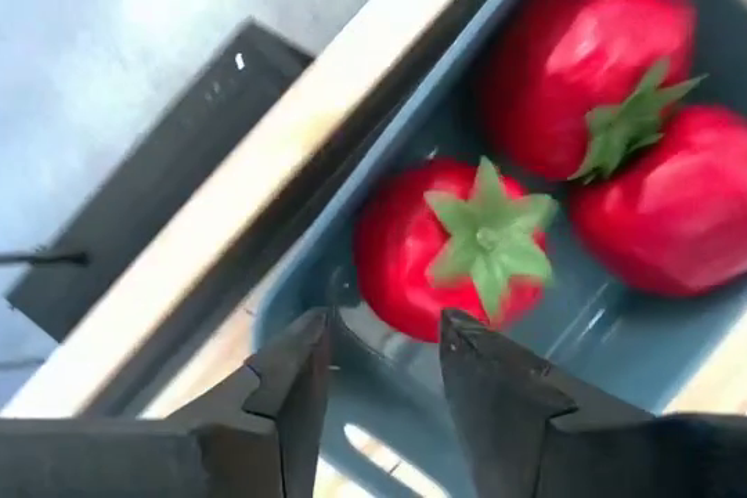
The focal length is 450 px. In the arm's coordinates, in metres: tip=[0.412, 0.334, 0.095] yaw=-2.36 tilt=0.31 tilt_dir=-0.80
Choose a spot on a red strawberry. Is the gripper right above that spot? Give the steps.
Red strawberry: at (457, 263)
Spot straight below the gripper: (378, 304)
Offset right in the image ~ 0.023 m
Offset up in the image ~ 0.015 m
Image right, in the arm's axes = (cos(yaw), sin(yaw)) = (cos(-2.36), sin(-2.36)) = (-0.710, -0.704)
Image up, in the arm's axes = (-sin(yaw), cos(yaw)) = (0.704, -0.710)
Move = offset right * image right + offset up * image up = 0.023 * (-0.710, -0.704) + 0.015 * (0.704, -0.710) = (-0.006, -0.027) m
Target = tip + move = (0.412, 0.334) + (-0.006, -0.027) = (0.406, 0.307) m
Length of the move = sqrt((-0.006)**2 + (-0.027)**2) = 0.028 m
Lined up (within 0.02 m)? 0.028 >= 0.02, so no
